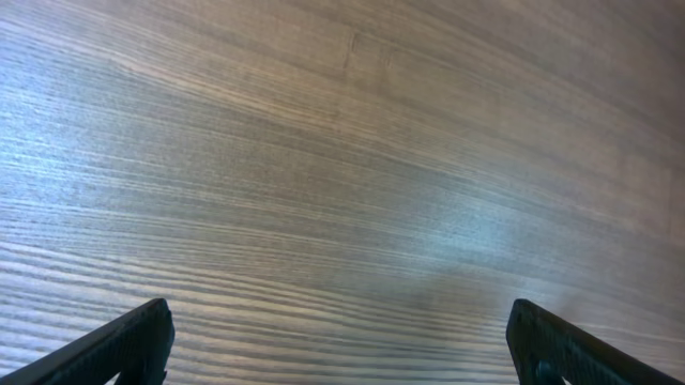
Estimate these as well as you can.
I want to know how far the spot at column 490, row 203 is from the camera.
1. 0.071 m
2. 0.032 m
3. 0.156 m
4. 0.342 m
4
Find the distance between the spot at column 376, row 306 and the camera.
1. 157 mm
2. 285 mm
2
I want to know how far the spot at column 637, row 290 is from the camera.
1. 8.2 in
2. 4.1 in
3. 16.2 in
3
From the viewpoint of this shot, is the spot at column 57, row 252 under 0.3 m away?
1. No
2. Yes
2
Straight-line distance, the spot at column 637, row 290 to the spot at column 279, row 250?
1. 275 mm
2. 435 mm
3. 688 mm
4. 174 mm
2
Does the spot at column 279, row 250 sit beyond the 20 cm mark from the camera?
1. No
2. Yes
2
